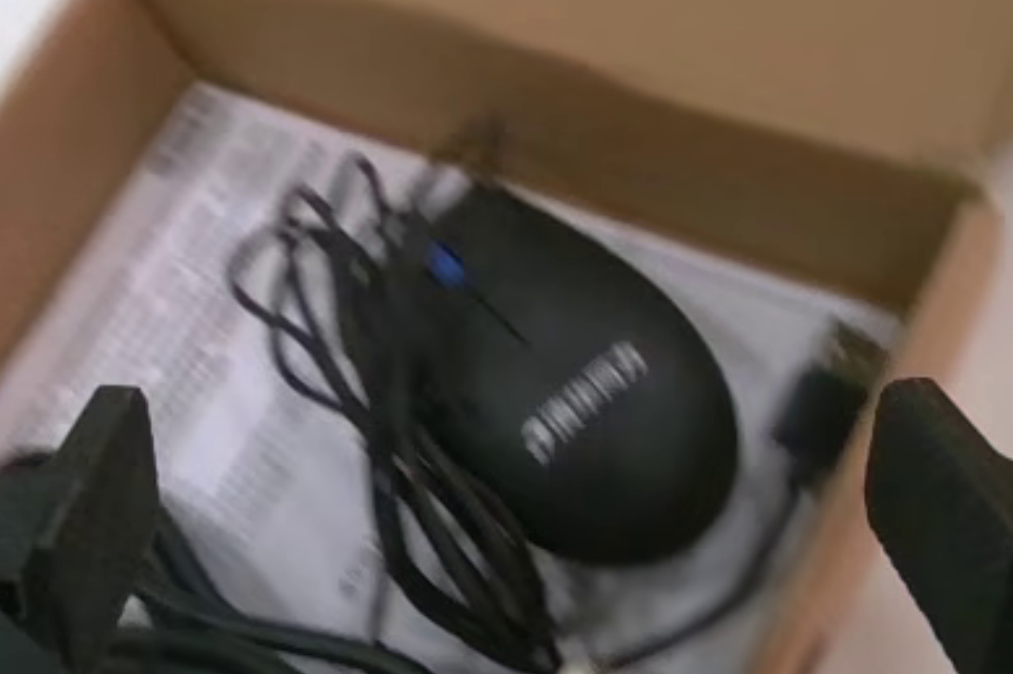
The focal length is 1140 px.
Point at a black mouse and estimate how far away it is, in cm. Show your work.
Location: (576, 404)
Endpoints: (426, 240), (706, 527)
Span in pixels = √((706 − 426)² + (527 − 240)²) = 401 px
Physical span ≈ 9.1 cm
Distance from the camera = focal length × physical span ÷ span in pixels = 1140 × 9.1 ÷ 401 = 25.9 cm
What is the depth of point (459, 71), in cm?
28.9
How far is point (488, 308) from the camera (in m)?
0.258
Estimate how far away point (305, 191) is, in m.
0.315
